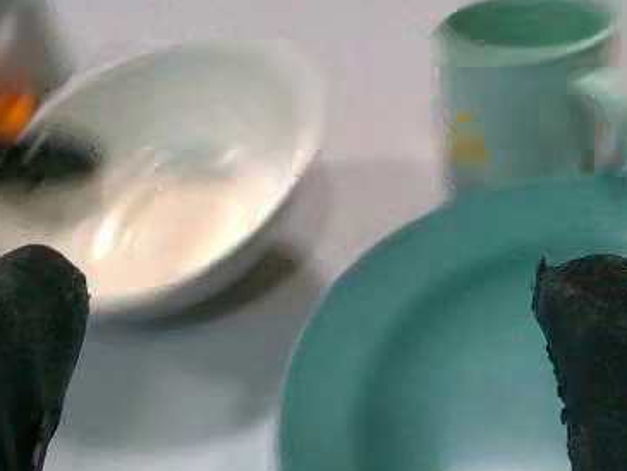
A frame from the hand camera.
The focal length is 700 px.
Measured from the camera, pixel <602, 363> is 8.4 cm away.
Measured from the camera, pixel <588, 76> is 30.3 cm away.
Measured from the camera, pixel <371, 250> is 28.6 cm away.
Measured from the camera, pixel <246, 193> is 33.1 cm away.
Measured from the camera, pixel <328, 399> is 24.1 cm away.
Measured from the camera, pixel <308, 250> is 34.5 cm away.
